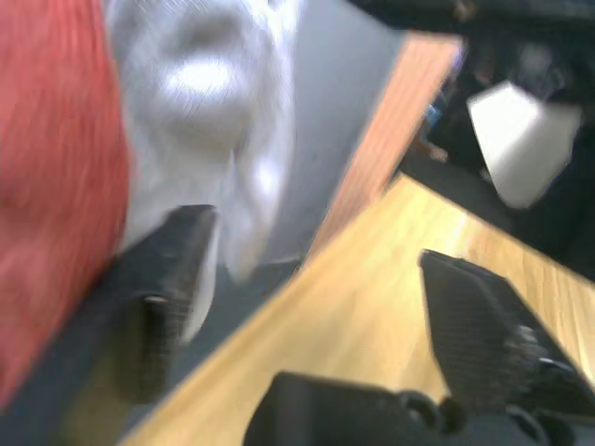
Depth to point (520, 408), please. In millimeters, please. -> Somewhere near 63 millimeters.
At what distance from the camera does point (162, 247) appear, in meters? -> 0.070 meters from the camera.
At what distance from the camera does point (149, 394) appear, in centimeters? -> It's roughly 7.2 centimeters from the lens.
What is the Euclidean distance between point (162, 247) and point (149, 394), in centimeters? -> It comes to 3.0 centimeters.
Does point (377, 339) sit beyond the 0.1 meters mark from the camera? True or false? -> True.
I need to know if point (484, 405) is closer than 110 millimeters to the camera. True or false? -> True.
